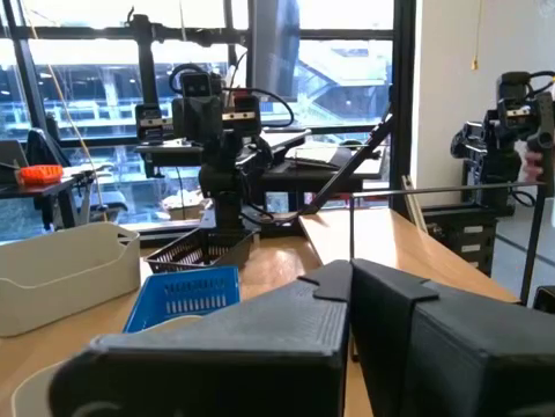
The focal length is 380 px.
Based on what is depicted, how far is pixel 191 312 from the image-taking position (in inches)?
21.12

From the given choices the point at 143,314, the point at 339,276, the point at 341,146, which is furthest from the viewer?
the point at 341,146

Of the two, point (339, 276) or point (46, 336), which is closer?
point (339, 276)

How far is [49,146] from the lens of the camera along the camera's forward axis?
2.892 m

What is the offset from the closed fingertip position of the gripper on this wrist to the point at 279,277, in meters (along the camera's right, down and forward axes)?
(-0.017, 0.092, 0.507)

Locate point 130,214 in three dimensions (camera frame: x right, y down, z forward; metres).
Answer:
(-1.323, 0.059, 3.543)

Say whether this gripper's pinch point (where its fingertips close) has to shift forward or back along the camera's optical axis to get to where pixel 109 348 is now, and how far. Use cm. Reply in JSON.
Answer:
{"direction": "back", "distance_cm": 7.2}

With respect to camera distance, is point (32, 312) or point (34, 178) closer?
point (32, 312)

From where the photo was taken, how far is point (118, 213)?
3603 millimetres

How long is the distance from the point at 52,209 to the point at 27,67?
1130 millimetres

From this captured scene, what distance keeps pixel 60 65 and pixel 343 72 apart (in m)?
2.212

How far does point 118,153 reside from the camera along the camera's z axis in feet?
11.022

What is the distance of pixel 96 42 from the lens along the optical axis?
3.103 metres

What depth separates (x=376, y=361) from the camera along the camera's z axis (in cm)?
7.6

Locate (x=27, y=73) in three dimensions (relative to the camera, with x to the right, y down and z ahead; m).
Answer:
(-1.866, -1.011, 3.007)

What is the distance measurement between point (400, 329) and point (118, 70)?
357.3 cm

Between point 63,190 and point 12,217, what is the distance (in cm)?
92.2

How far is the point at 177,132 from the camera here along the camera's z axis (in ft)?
2.049

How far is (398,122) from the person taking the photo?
783mm

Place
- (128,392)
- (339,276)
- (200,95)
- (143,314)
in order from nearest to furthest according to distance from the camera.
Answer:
1. (128,392)
2. (339,276)
3. (143,314)
4. (200,95)

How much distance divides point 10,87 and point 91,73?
55.9 centimetres

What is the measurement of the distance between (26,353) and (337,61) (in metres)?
2.786

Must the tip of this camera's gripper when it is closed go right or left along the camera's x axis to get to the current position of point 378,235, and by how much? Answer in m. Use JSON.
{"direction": "right", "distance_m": 0.168}

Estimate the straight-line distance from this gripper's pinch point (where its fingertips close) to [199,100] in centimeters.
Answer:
53.8

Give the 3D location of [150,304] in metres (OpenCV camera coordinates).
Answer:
(-0.161, 0.123, 0.498)

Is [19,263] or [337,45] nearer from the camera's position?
[19,263]

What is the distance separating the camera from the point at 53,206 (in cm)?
275.1
